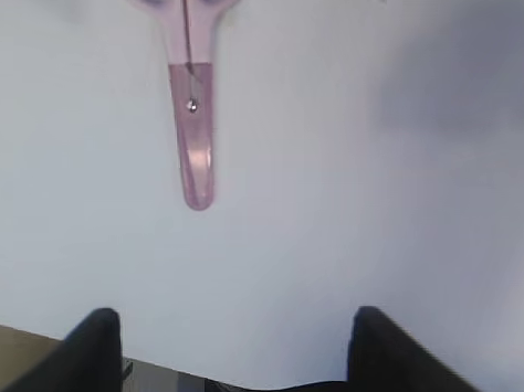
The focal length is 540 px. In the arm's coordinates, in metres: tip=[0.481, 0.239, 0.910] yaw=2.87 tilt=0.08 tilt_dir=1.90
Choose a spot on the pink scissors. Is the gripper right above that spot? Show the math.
Pink scissors: pixel (187, 13)
Spot straight below the gripper: (220, 144)
Gap right in the picture ≈ -0.014 m
Gap up in the picture ≈ 0.056 m
Picture right, in the arm's axes = (cos(yaw), sin(yaw)) = (cos(2.87), sin(2.87)) = (-0.963, 0.268)
Picture up, in the arm's axes = (-sin(yaw), cos(yaw)) = (-0.268, -0.963)
Move = gap right × picture right + gap up × picture up = -0.014 × (-0.963, 0.268) + 0.056 × (-0.268, -0.963) = (-0.002, -0.058) m
Goal = tip + move = (0.481, 0.239) + (-0.002, -0.058) = (0.479, 0.181) m
Length of the move = √((-0.002)² + (-0.058)²) = 0.058 m
Lined up (within 0.02 m)? 0.058 ≥ 0.02, so no
